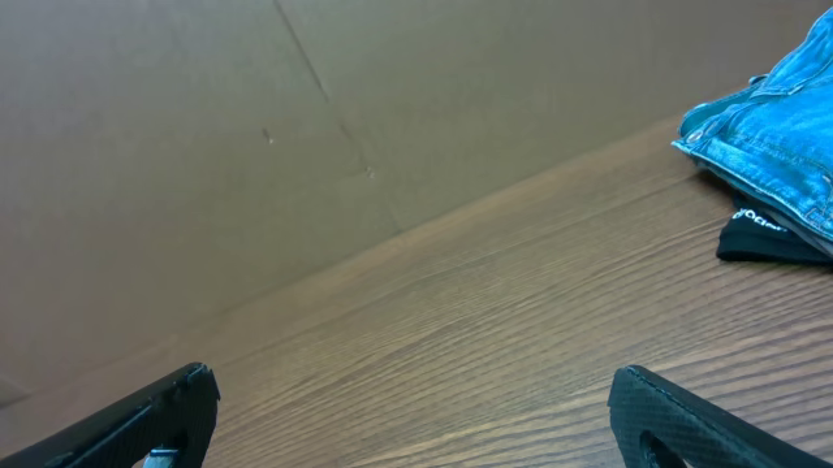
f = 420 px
Prompt: To retreat from the black garment near <756, 241>, should a gripper at the image's centre head left or right in the picture? Return JSON.
Response: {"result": "left"}

Prompt: Cutting the print down the middle and keeping only the left piece, would you still have most of the black garment near <756, 241>? Return JSON.
Response: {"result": "no"}

